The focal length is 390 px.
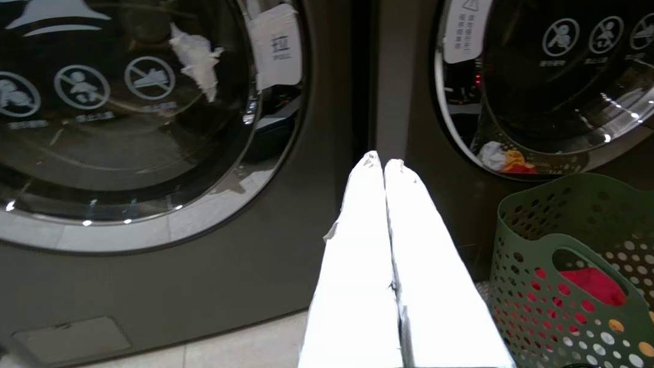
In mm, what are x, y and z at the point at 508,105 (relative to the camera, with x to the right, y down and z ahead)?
(283, -123, 604)

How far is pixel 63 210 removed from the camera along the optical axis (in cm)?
56.9

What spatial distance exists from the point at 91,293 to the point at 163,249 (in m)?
0.150

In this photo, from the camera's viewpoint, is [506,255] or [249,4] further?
[506,255]

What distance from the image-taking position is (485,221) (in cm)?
76.2

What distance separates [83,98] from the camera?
0.487 m

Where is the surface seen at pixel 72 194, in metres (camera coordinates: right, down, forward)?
(-0.355, 0.015, 0.563)

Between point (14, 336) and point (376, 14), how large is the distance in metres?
0.793

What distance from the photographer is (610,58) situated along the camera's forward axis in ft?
1.946

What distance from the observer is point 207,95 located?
52.6 cm

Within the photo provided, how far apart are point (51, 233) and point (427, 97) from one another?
0.577 meters

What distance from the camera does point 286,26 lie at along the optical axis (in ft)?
1.616

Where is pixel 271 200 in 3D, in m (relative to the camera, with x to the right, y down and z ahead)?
(-0.090, 0.028, 0.649)

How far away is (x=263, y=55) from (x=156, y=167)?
0.221 m

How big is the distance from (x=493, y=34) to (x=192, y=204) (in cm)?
49.8

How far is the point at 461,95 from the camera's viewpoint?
572mm

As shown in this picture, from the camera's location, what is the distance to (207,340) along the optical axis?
32.12 inches

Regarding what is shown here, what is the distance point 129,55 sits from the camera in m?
0.472

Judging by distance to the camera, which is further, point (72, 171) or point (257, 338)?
point (257, 338)

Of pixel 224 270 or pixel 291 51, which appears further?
pixel 224 270

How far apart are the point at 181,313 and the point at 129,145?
0.361 meters
